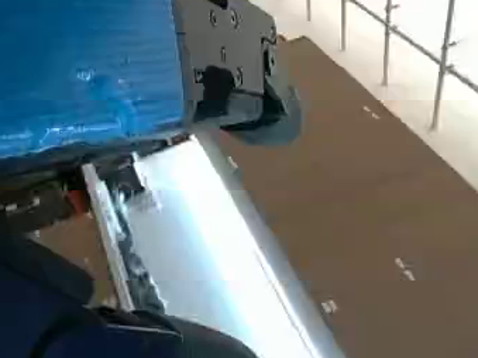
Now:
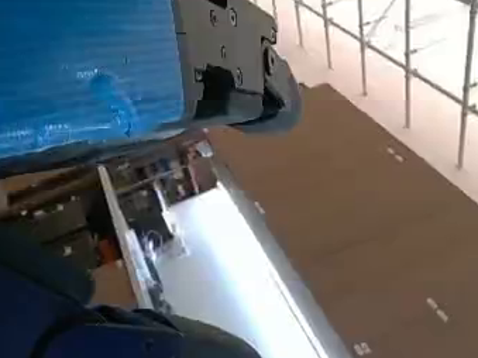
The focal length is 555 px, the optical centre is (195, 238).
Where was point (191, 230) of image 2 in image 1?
[163, 184]
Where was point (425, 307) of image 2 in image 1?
[392, 267]
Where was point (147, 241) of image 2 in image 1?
[118, 193]
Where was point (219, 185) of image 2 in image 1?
[192, 138]
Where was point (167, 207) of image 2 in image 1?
[139, 159]
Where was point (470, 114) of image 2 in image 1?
[447, 74]
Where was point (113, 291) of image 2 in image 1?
[82, 245]
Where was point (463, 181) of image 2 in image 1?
[436, 141]
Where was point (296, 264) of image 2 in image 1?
[268, 220]
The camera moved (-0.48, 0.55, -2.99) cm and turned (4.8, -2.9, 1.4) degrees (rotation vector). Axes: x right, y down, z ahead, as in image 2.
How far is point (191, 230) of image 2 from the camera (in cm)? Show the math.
In image 1: (163, 184)
Lens distortion: small
Without the rotation = (163, 184) rotated by (-4.8, 2.9, -1.4) degrees = (190, 231)
Shift in x = 190 - 191 = -1 px, too small to triangulate
Depth ≈ 344.6 cm
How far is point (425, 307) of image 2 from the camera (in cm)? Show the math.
In image 1: (392, 267)
Lens distortion: small
Without the rotation = (392, 267) rotated by (-4.8, 2.9, -1.4) degrees = (427, 310)
Shift in y = 310 - 307 = 3 px, too small to triangulate
Depth ≈ 245.9 cm
